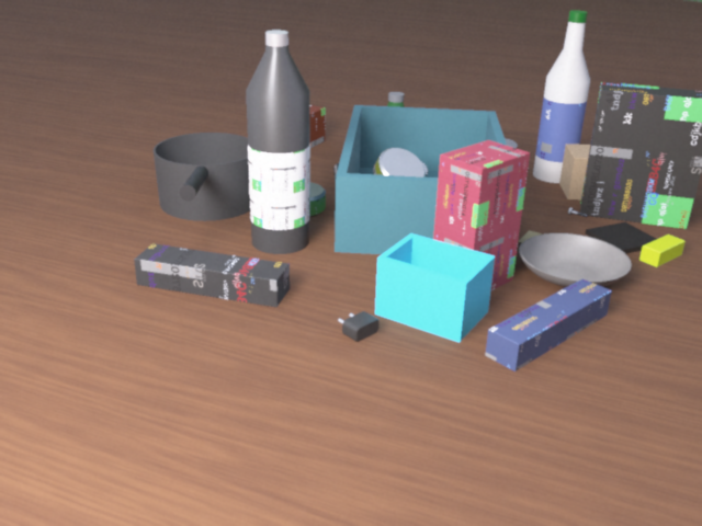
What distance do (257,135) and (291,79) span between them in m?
0.09

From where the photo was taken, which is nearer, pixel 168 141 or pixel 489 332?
pixel 489 332

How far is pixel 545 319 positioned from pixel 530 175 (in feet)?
1.99

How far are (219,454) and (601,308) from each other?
519 millimetres

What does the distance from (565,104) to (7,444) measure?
3.439 feet

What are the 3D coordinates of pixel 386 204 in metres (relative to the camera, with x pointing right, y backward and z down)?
(0.051, -1.098, -0.084)

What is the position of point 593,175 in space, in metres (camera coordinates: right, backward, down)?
(0.398, -1.252, -0.143)

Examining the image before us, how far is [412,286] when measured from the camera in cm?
93.1

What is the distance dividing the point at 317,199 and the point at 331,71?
3.407ft

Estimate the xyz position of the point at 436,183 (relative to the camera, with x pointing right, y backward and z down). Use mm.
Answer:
(120, -1078, -112)

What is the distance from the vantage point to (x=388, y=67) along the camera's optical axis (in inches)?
88.53

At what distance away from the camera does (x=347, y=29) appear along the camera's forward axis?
2.79m

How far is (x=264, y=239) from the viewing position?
3.678 feet

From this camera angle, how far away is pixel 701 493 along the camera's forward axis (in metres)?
0.71

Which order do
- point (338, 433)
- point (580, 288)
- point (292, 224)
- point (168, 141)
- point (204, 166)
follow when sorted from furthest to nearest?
point (168, 141) → point (204, 166) → point (292, 224) → point (580, 288) → point (338, 433)

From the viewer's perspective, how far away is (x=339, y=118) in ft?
5.78

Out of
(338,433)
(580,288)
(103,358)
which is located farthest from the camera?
(580,288)

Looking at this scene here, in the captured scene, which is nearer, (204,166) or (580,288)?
(580,288)

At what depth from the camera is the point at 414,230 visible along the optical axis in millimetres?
1114

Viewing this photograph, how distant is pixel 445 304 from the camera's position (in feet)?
3.00

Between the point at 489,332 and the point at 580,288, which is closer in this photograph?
the point at 489,332

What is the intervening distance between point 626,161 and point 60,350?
0.89 meters

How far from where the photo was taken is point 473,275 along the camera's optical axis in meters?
0.91
